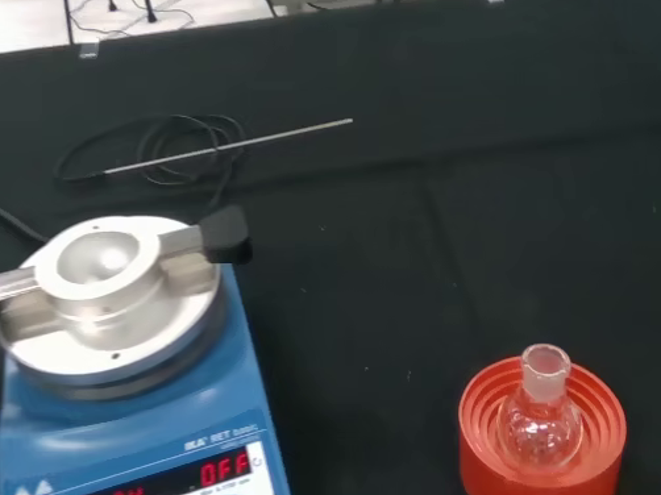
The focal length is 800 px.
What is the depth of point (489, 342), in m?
0.581
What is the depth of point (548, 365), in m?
0.445
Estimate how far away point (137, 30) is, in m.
2.657
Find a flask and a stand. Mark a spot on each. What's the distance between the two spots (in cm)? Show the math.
Flask: at (535, 421), depth ≈ 46.1 cm
Stand: at (547, 483), depth ≈ 44.0 cm
Difference in the image plane ≈ 2.8 cm
Depth difference = 46.1 - 44.0 = 2.1 cm
Total distance = sqrt(difference in the image plane^2 + depth difference^2) = sqrt(2.8^2 + 2.1^2) = 3.5 cm
